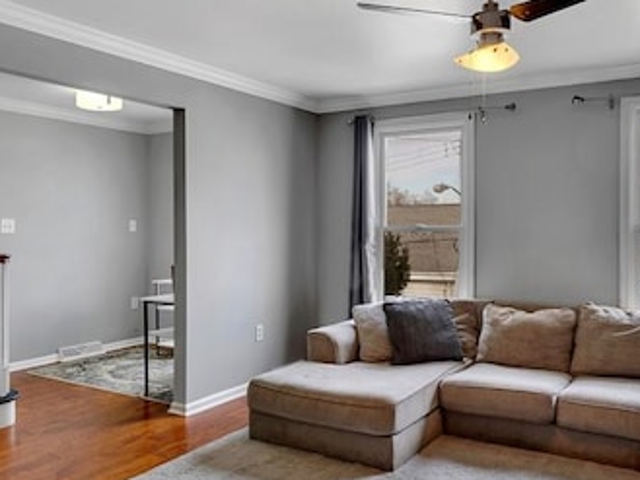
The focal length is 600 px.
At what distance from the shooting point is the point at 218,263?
14.8 ft

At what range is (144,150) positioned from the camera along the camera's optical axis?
22.3 feet

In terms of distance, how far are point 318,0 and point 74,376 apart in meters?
4.01

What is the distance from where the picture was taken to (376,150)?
17.1 feet

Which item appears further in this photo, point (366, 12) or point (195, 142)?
point (195, 142)

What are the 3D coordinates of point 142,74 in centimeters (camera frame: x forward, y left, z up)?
(391, 114, 108)

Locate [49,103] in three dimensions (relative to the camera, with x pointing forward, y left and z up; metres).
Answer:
(5.63, 2.51, 1.27)

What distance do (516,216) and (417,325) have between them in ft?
4.12

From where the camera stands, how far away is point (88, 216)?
6.23 metres

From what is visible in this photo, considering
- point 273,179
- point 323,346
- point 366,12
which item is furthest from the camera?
point 273,179

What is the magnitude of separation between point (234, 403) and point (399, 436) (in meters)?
1.68

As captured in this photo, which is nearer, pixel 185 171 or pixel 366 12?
pixel 366 12

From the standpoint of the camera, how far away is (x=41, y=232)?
580 centimetres

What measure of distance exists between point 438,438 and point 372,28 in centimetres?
249

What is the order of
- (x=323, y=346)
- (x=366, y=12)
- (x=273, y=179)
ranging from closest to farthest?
(x=366, y=12)
(x=323, y=346)
(x=273, y=179)

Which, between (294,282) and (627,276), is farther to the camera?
(294,282)

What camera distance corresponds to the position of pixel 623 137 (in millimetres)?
4154

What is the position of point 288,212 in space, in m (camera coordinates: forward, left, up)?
(5.23, 0.27, 0.24)

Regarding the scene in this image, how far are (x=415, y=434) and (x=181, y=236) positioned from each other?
2.06 m

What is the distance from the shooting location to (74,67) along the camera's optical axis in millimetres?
3502

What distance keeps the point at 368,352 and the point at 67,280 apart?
3454 mm

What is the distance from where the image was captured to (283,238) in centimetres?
517

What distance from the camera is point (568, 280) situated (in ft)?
14.3
